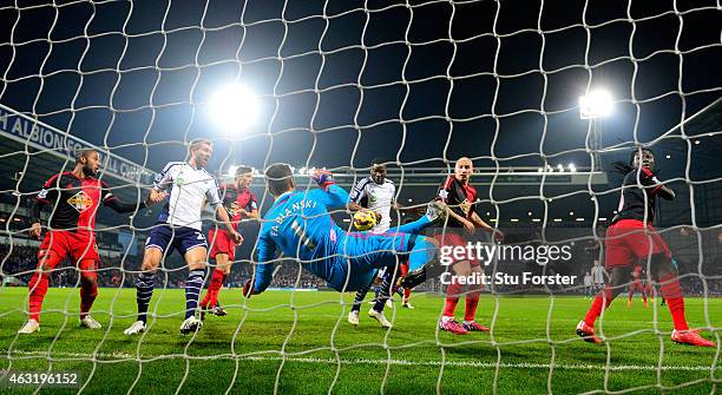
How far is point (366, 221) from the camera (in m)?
8.34
